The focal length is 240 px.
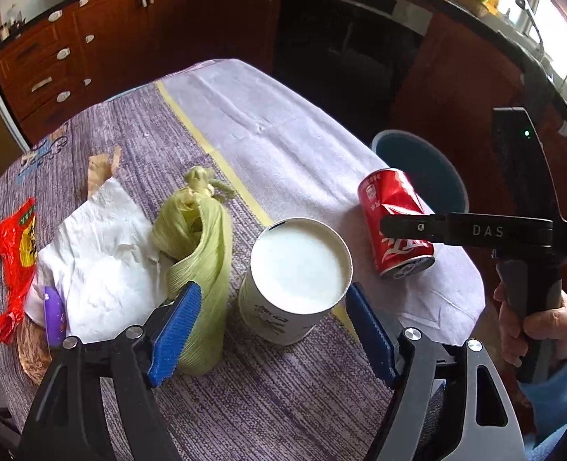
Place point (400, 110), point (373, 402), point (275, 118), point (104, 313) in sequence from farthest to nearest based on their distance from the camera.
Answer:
1. point (400, 110)
2. point (275, 118)
3. point (373, 402)
4. point (104, 313)

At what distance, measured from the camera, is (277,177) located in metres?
0.248

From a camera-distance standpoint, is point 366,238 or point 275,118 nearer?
point 366,238

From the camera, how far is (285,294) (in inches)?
4.42

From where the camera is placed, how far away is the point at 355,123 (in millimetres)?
826

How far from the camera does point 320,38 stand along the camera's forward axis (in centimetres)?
67.1

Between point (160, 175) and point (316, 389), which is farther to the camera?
point (160, 175)

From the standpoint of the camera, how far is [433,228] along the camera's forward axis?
0.141m

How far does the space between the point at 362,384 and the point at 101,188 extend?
290 mm

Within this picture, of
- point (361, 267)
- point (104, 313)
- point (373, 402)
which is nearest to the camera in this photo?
point (104, 313)

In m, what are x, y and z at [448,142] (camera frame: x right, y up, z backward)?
(0.511, 0.264, -0.567)

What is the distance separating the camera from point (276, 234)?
0.412 feet

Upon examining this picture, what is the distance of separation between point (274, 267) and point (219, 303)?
54mm

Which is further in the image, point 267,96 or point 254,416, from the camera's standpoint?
point 267,96

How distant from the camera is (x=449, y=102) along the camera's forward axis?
0.488 metres

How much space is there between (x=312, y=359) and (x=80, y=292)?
18.7 cm

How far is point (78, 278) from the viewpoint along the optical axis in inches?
5.24

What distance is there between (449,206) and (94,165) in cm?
61.1

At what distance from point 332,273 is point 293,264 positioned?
20 mm

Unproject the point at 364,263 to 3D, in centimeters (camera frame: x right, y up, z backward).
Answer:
(7.7, -3.1, -21.7)

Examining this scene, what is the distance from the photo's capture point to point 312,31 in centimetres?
66.9

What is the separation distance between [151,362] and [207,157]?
22.8cm

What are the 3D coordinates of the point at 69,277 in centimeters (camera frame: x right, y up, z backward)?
(-17.5, -4.0, -13.4)
